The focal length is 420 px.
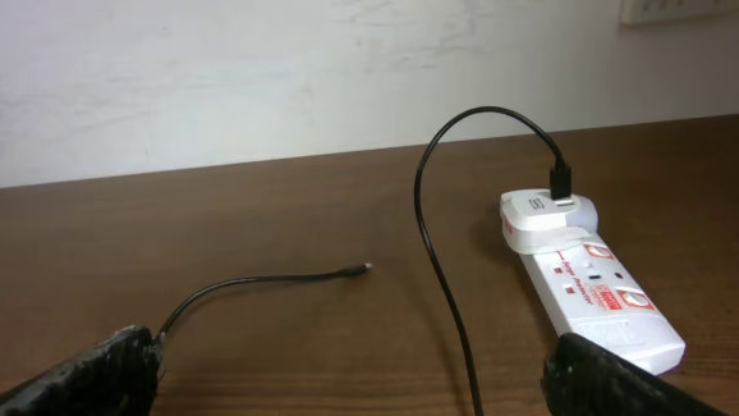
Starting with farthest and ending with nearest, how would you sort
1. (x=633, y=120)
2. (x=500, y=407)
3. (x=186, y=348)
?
(x=633, y=120) > (x=186, y=348) > (x=500, y=407)

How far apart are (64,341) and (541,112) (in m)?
0.61

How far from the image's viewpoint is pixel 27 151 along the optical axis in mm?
622

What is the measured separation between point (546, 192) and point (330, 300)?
0.20m

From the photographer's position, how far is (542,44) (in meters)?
0.55

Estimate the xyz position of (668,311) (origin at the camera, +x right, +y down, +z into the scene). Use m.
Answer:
(0.220, 0.076, 0.311)

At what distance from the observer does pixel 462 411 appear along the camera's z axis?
0.26 meters

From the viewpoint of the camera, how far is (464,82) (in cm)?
57.3

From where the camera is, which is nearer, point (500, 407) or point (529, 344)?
point (500, 407)

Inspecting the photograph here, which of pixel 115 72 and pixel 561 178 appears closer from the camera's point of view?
pixel 561 178

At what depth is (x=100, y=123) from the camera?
0.60 metres

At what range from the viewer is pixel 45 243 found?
49.1 centimetres

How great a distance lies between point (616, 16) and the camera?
529mm

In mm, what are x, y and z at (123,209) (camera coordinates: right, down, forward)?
(-331, 2, 546)

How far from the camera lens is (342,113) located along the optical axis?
23.47 inches

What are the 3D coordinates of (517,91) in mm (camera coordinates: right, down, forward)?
(205, -162, 578)

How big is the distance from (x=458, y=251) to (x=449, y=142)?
0.859ft

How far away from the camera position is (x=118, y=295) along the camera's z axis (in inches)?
15.43

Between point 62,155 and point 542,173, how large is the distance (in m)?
0.70

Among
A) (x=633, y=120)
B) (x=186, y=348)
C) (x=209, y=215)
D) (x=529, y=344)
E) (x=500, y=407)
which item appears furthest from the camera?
(x=633, y=120)

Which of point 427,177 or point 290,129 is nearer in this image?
point 427,177

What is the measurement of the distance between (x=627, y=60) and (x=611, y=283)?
0.39 m

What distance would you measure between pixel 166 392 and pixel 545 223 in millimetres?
311
